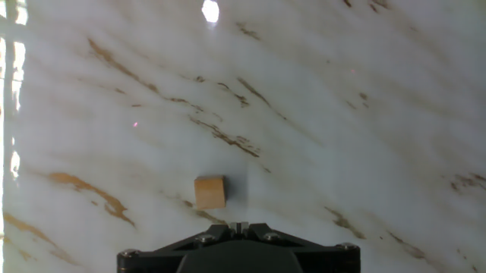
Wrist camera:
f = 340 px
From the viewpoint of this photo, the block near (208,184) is 0.349 meters away.
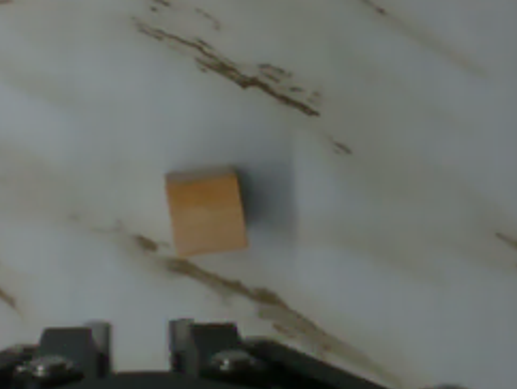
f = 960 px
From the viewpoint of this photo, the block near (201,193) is 0.387 meters away.
